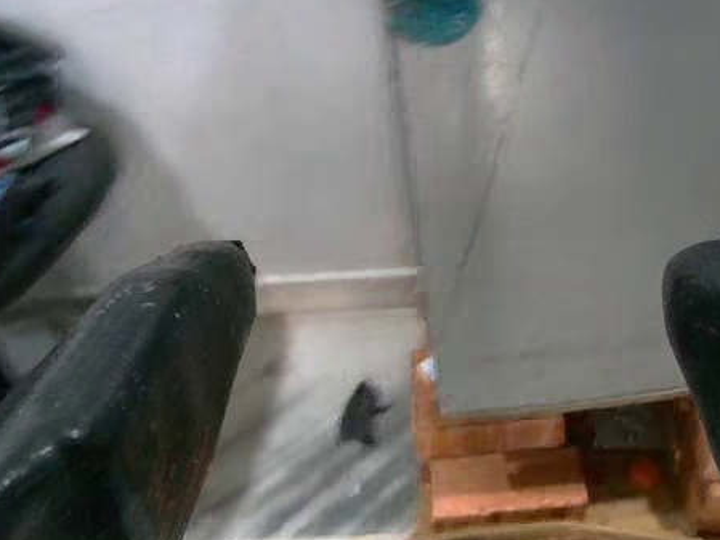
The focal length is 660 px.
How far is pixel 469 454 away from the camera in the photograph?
0.901 metres

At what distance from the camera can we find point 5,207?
83.4 cm

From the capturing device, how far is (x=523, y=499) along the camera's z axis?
0.846 metres

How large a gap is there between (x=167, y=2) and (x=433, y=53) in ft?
2.057

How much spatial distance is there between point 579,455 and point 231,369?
0.904 m

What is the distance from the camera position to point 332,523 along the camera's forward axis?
0.938 m

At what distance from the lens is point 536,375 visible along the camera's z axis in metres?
0.737

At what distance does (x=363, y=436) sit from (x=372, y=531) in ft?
0.515

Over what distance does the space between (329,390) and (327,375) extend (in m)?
0.036

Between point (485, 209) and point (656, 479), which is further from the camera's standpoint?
point (656, 479)

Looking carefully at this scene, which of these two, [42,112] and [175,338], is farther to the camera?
[42,112]

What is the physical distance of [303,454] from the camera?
103.5 cm

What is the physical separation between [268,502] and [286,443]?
0.102m

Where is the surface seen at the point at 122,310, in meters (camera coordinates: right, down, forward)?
(-0.026, 0.004, 0.074)

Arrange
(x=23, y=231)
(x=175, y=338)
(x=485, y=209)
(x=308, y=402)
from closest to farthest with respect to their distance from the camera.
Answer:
1. (x=175, y=338)
2. (x=485, y=209)
3. (x=23, y=231)
4. (x=308, y=402)

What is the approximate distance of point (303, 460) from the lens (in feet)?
3.369

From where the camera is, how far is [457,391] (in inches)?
29.89

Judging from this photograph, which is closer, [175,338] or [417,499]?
[175,338]

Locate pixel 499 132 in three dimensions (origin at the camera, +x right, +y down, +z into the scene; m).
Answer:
(0.119, -0.118, 0.545)

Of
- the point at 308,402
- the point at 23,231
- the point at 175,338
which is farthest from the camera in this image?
the point at 308,402

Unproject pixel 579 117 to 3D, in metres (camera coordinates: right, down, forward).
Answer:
(0.186, -0.130, 0.534)

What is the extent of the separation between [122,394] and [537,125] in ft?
1.719

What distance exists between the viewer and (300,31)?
38.93 inches
